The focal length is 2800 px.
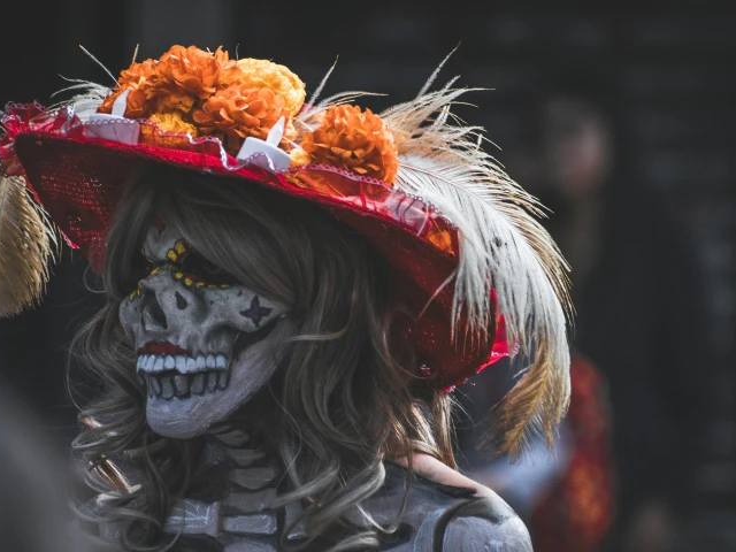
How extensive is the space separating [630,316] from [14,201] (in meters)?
3.98

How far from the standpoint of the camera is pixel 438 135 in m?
5.09

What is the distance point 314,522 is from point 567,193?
4386mm

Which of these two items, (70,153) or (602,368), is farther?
(602,368)

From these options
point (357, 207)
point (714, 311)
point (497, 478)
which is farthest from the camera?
point (714, 311)

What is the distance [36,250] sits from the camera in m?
5.41

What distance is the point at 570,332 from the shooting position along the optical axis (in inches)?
352

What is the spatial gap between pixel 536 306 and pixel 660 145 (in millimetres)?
8176

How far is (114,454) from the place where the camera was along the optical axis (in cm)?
518

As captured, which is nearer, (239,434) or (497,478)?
(239,434)

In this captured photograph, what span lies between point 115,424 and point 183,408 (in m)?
0.55

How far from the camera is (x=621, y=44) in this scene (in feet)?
41.8

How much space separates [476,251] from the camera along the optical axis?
470 cm

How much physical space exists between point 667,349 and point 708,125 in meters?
3.96

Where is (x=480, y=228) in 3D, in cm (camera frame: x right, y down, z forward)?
(19, -8, 481)

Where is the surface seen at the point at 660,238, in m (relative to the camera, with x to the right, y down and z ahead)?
(0.96, -0.12, 9.25)

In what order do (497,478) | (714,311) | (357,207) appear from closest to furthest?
(357,207), (497,478), (714,311)

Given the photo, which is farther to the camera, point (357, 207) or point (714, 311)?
point (714, 311)

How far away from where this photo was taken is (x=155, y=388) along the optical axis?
4752mm

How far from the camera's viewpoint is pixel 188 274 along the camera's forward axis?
478cm

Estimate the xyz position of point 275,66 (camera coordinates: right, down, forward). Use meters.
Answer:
(-0.17, -0.38, 5.07)

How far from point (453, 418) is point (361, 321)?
3.22 feet

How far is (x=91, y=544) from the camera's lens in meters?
4.57
